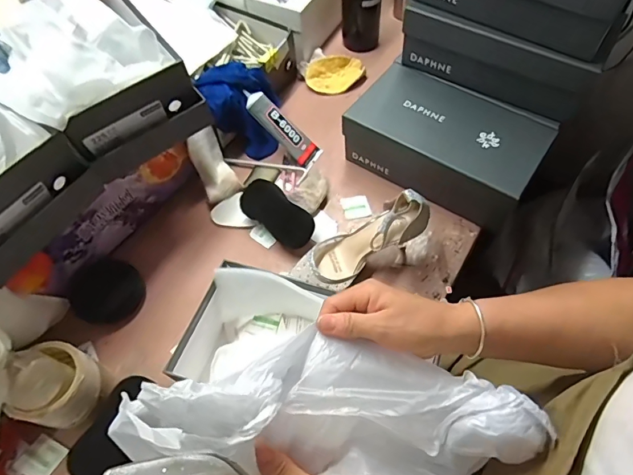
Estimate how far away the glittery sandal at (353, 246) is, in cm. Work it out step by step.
Edges: (305, 285), (423, 200)
True size ≈ 20.5 cm
Size in the image = √((423 − 305)² + (285 − 200)²) = 145 px
Focal length ≈ 430 px
Depth = focal length × true size ÷ size in the image = 430 × 20.5 ÷ 145 = 60.8 cm
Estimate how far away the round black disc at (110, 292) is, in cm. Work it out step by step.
Edges: (65, 292), (146, 291)
True size ≈ 11.5 cm
Size in the image = √((146 − 65)² + (292 − 291)²) = 81 px
Depth = focal length × true size ÷ size in the image = 430 × 11.5 ÷ 81 = 61.0 cm
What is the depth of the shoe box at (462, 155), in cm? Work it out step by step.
Edges: (359, 96), (529, 182)
True size ≈ 31.3 cm
Size in the image = √((529 − 359)² + (182 − 96)²) = 191 px
Depth = focal length × true size ÷ size in the image = 430 × 31.3 ÷ 191 = 70.5 cm
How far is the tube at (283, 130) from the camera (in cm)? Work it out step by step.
Edges: (247, 95), (314, 162)
True size ≈ 16.1 cm
Size in the image = √((314 − 247)² + (162 − 95)²) = 95 px
Depth = focal length × true size ÷ size in the image = 430 × 16.1 ÷ 95 = 72.9 cm
